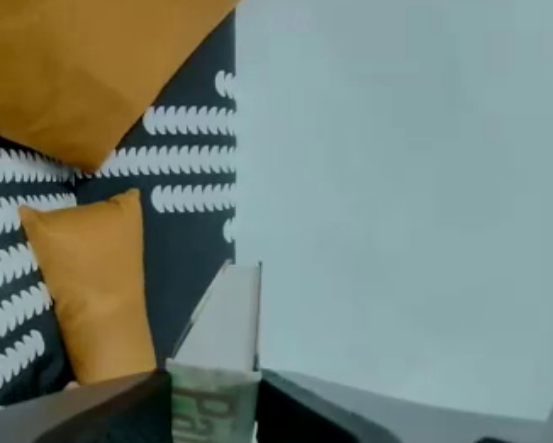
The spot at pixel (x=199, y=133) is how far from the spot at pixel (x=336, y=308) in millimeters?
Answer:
Estimated: 468 mm.
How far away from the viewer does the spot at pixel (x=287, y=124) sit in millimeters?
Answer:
I'd say 496 mm.
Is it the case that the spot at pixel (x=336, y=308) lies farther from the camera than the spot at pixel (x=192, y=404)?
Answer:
yes
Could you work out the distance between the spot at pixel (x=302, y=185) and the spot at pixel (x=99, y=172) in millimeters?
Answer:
It's about 383 mm.
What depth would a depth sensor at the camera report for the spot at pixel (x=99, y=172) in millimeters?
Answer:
372 mm from the camera.
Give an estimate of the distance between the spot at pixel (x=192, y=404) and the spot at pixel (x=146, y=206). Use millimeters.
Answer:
Best guess: 379 mm.
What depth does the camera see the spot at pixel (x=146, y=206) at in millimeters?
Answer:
About 403 mm.
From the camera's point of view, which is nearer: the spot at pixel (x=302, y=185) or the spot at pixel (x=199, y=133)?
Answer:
The nearer one is the spot at pixel (x=199, y=133).
